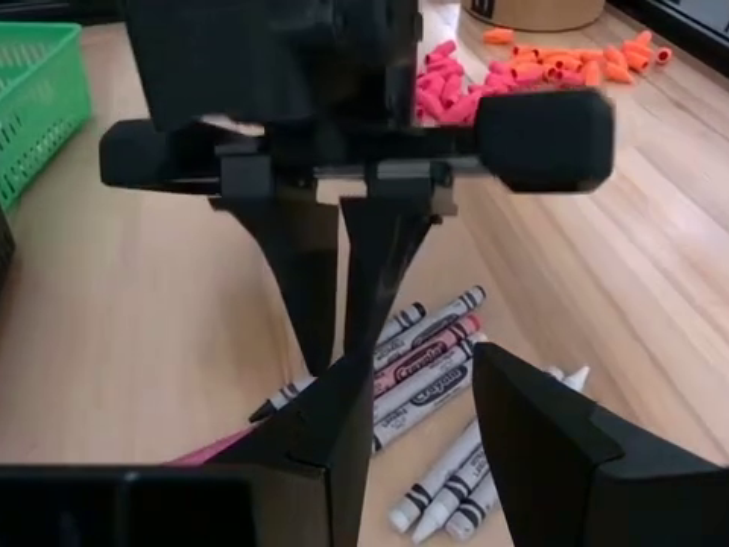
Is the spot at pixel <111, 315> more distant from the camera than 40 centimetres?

No

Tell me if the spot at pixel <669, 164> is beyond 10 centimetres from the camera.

Yes

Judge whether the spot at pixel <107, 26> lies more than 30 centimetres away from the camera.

Yes

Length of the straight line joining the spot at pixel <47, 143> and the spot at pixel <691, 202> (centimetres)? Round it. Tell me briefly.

~41 centimetres

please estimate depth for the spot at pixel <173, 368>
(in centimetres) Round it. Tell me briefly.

Roughly 22 centimetres.

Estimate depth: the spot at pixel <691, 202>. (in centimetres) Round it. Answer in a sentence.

The spot at pixel <691, 202> sits about 29 centimetres away.

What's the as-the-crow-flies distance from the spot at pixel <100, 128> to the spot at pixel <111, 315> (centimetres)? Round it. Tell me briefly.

Somewhere around 18 centimetres.

